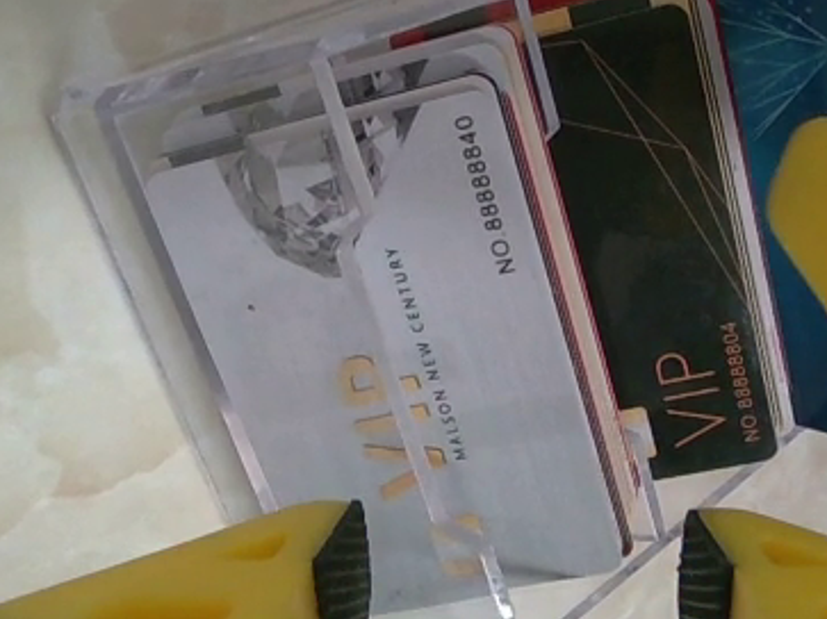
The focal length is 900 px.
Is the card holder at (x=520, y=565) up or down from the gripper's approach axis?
Move the gripper down.
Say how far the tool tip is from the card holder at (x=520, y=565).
0.063m in a straight line.
